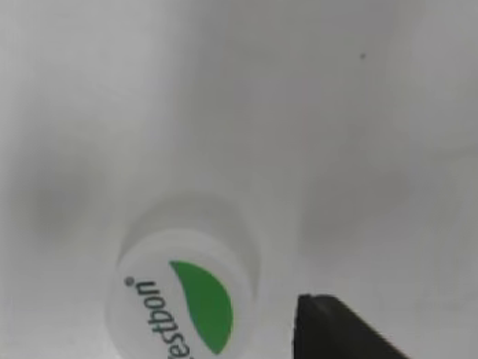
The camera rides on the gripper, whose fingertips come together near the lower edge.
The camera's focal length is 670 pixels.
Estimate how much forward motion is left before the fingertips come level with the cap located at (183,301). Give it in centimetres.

2.5 cm

